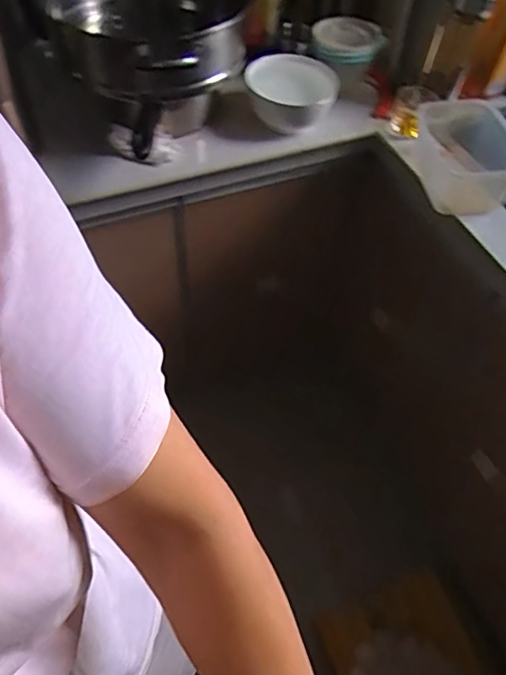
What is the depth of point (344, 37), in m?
0.782
